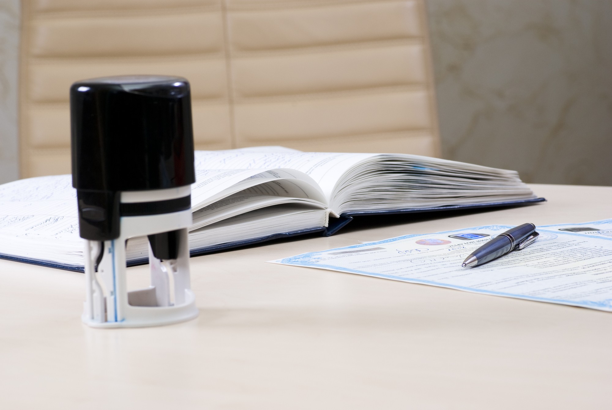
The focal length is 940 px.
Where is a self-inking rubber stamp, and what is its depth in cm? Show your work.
Pixel: (132, 195)
Opposite edges: (129, 77), (138, 324)
Apparent size = sqrt((138 - 129)^2 + (324 - 77)^2) = 247 px
Real size ≈ 11.0 cm
Distance from the camera = focal length * real size / apparent size = 940 * 11.0 / 247 = 41.9 cm
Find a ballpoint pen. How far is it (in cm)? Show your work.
Pixel: (502, 245)
Opposite edges: (461, 264), (535, 228)
Apparent size = sqrt((535 - 461)^2 + (264 - 228)^2) = 82 px
Real size ≈ 4.6 cm
Distance from the camera = focal length * real size / apparent size = 940 * 4.6 / 82 = 52.7 cm
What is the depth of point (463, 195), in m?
0.706
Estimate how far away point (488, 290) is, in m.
0.470
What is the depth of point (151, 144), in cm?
41.5
